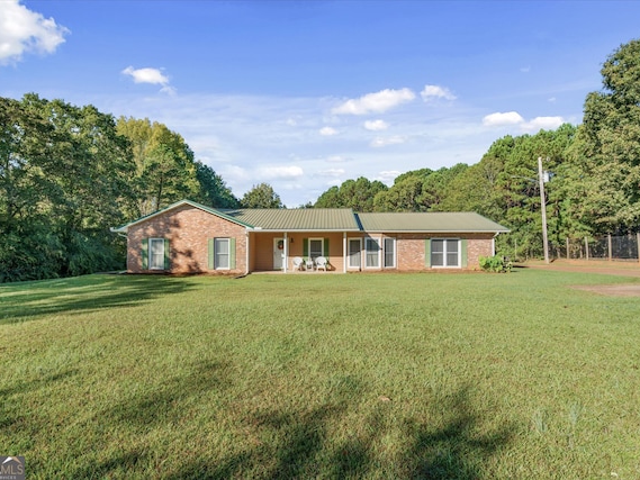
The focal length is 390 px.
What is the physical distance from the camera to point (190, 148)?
4869 cm

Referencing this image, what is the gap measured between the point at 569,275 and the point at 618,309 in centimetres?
1005

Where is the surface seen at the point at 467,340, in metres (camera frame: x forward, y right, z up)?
(5.61, 2.13, -1.45)

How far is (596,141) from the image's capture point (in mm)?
27932

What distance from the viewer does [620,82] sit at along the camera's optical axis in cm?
2579

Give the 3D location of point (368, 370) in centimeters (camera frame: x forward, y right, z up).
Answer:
(429, 54, -145)

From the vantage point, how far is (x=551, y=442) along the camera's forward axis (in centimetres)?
285

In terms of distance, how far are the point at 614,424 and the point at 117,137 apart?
31.6m

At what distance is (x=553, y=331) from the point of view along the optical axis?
619 cm

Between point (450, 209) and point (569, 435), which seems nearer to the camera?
point (569, 435)

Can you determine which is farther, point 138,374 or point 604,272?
point 604,272

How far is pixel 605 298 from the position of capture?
9.84 meters

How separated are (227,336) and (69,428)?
2781mm

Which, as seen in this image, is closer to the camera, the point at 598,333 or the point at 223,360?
the point at 223,360

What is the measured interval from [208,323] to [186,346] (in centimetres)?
150

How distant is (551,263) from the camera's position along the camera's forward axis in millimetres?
28408

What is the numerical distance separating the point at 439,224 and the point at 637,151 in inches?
538

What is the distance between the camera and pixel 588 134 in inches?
1127

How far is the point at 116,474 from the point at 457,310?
6905 millimetres

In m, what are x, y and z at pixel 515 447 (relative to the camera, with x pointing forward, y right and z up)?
(2.77, 1.39, -1.48)

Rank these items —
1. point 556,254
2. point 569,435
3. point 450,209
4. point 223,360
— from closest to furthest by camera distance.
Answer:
point 569,435 < point 223,360 < point 556,254 < point 450,209

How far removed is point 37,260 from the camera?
64.1ft

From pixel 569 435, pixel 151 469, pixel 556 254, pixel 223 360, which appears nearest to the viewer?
pixel 151 469
